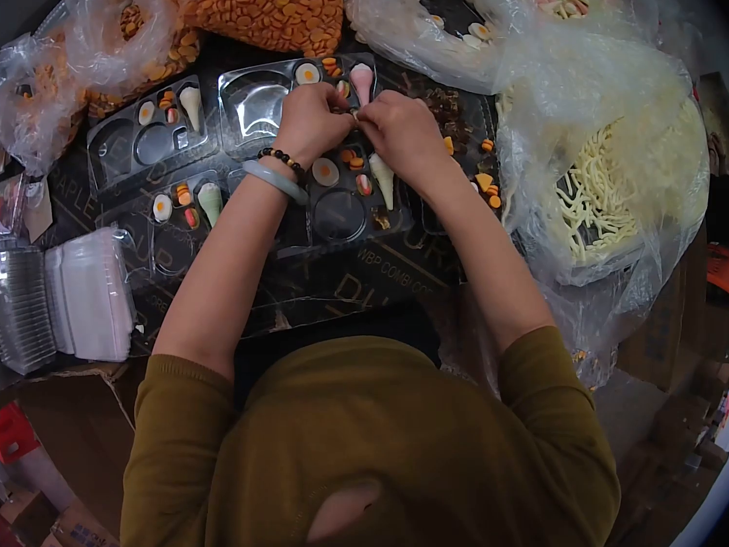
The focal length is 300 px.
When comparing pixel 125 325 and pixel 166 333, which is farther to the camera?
pixel 125 325

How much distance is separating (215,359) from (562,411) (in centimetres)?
31.8

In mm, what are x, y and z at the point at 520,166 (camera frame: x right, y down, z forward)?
(203, -134, 326)

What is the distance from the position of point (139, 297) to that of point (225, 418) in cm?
23.8

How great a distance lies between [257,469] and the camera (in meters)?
0.16

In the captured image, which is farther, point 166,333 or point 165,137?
point 165,137

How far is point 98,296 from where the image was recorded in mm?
292

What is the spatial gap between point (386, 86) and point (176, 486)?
1.547 ft

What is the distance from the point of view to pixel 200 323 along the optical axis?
22.2 cm

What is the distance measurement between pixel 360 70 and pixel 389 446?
15.71 inches

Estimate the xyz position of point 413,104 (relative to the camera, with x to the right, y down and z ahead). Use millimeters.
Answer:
(52, -165, 258)

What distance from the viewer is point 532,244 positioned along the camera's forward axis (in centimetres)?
38.0

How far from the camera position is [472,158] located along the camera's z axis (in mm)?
369

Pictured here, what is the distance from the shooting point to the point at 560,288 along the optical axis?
0.44 metres

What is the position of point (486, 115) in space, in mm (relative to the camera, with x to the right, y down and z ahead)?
(181, -223, 358)

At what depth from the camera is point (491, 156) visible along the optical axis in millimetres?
369

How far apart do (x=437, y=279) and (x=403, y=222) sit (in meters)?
0.08

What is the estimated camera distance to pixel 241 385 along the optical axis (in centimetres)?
43.1

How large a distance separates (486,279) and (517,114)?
20.9cm

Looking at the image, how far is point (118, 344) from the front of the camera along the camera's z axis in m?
0.31
